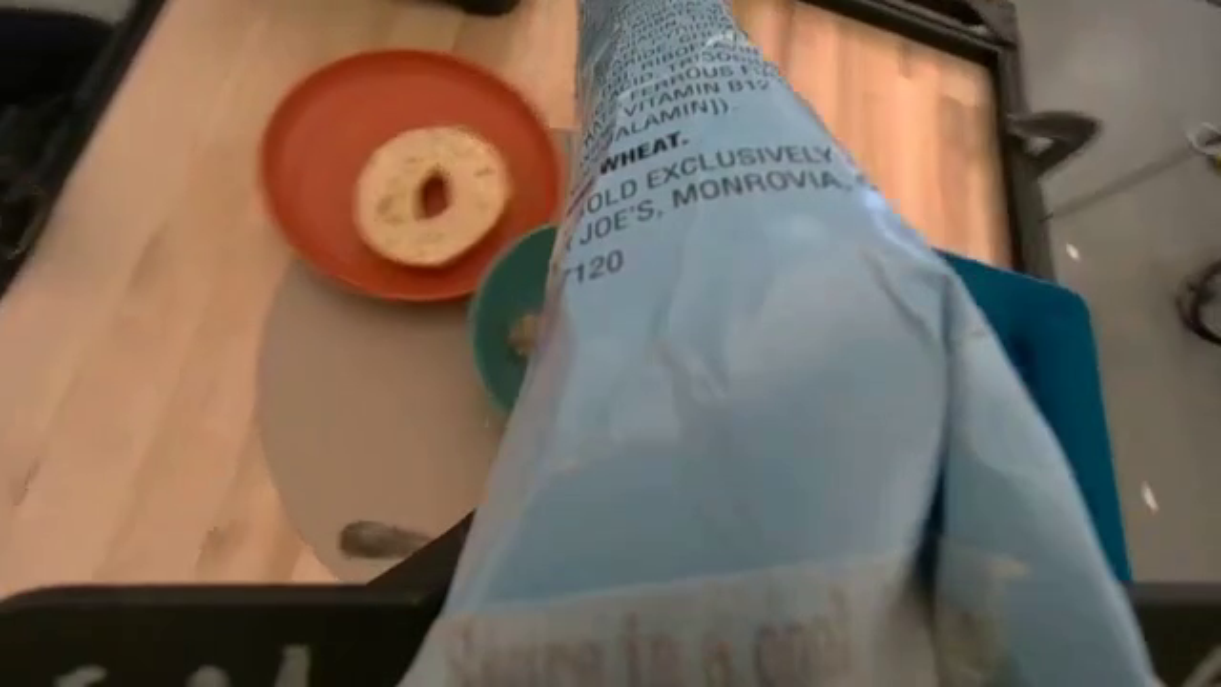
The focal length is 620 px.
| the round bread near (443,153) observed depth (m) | 0.433 |
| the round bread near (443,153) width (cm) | 10.0 |
